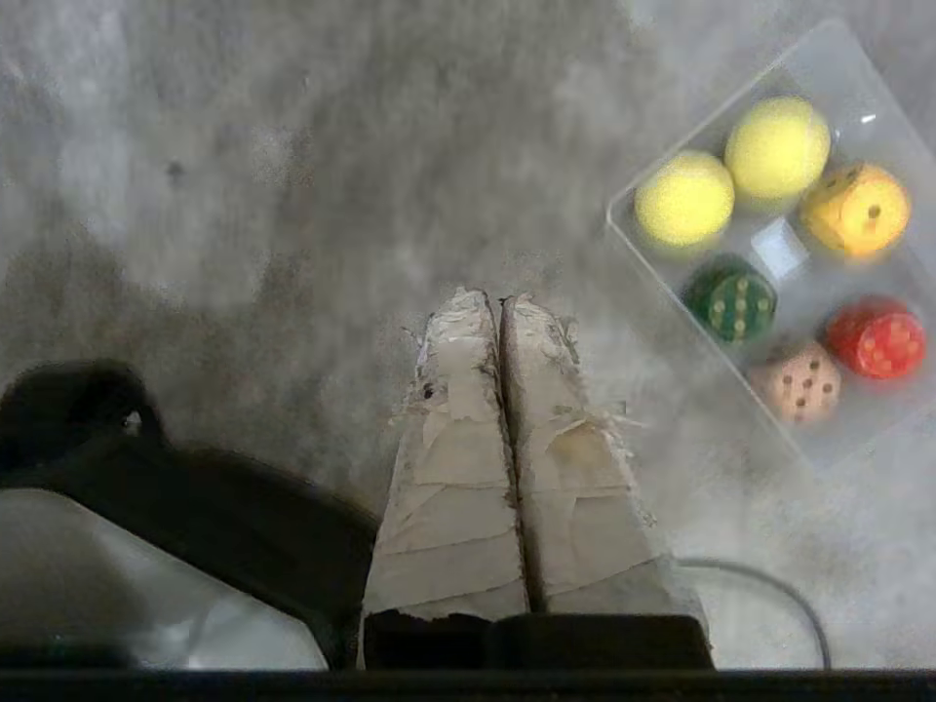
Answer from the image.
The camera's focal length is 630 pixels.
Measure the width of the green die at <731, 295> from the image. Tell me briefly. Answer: Looks like 6.3 cm.
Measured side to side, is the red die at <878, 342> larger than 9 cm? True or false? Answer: false
